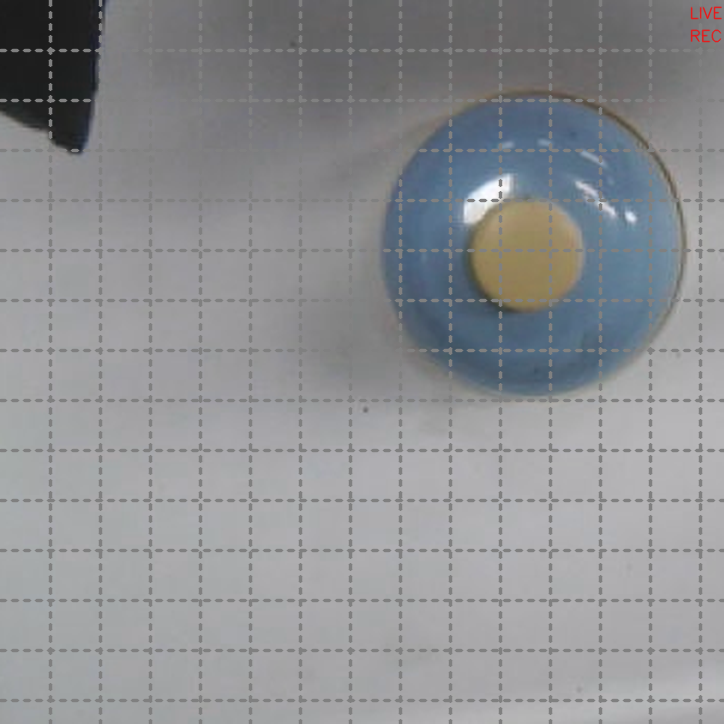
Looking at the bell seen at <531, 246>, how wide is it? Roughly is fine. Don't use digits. six centimetres
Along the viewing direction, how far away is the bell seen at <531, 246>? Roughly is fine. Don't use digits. nineteen centimetres
